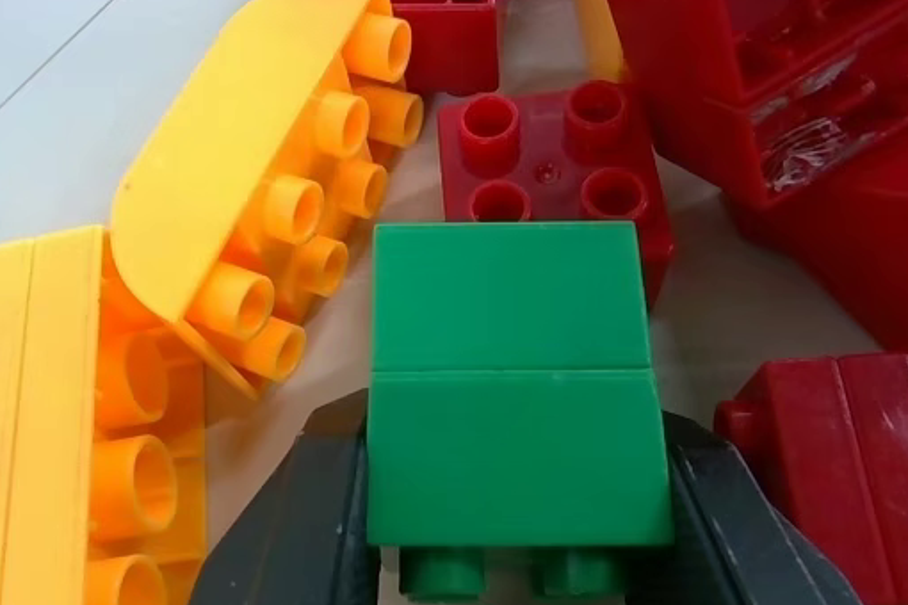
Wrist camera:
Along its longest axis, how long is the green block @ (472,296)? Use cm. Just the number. 3.3
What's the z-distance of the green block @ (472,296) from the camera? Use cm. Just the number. 8.6
